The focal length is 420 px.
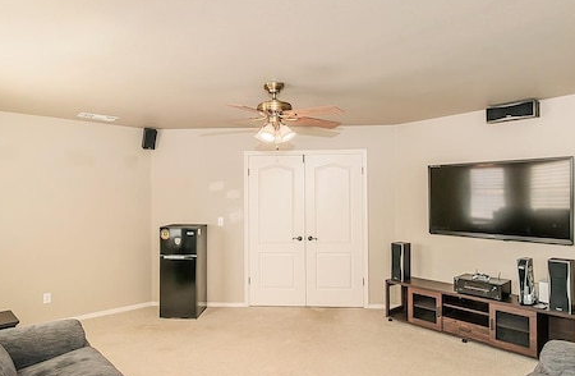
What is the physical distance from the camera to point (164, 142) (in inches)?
227

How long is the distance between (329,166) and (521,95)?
7.91ft

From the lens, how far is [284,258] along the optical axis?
5.74 meters

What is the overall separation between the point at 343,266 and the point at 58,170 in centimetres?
374

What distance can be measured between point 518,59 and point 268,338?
338 cm

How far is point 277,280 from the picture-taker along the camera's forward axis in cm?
574

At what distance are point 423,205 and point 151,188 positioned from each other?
3.61 m

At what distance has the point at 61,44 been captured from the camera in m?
2.58

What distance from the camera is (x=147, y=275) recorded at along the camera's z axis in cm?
573

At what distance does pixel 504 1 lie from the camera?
2129 millimetres

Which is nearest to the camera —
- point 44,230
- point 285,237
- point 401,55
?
point 401,55

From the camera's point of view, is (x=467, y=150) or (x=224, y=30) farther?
(x=467, y=150)

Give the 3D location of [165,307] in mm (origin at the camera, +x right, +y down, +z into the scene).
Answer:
(-1513, 1481, 5173)

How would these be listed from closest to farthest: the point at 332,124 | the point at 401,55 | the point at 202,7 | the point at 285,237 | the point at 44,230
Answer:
the point at 202,7, the point at 401,55, the point at 332,124, the point at 44,230, the point at 285,237

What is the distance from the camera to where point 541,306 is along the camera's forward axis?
12.9ft

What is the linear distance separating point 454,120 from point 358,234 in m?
1.83

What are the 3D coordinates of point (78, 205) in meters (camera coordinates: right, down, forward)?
(-2.55, 0.21, 5.12)

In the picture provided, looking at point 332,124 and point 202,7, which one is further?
point 332,124

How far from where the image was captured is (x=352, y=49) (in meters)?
2.76

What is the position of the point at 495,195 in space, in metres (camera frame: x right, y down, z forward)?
(2.17, 0.08, 4.48)

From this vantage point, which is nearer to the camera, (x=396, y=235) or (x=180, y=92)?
(x=180, y=92)

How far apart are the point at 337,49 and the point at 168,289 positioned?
369 cm

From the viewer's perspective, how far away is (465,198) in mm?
4726
